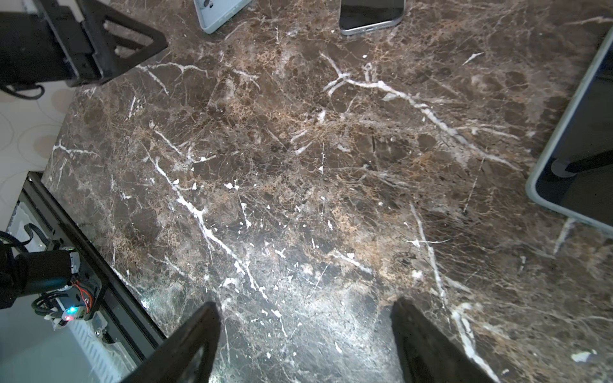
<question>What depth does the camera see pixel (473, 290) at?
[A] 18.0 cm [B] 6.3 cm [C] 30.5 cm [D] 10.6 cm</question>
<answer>[A] 18.0 cm</answer>
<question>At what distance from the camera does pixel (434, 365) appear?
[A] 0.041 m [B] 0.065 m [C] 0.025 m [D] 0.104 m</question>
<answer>[B] 0.065 m</answer>
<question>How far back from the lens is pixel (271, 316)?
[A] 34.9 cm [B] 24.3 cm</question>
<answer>[B] 24.3 cm</answer>
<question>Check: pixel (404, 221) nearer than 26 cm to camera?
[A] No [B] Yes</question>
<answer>[B] Yes</answer>
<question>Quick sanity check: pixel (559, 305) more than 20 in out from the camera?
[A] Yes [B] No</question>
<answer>[B] No</answer>
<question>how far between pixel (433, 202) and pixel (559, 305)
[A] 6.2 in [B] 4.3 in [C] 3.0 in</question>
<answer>[B] 4.3 in</answer>
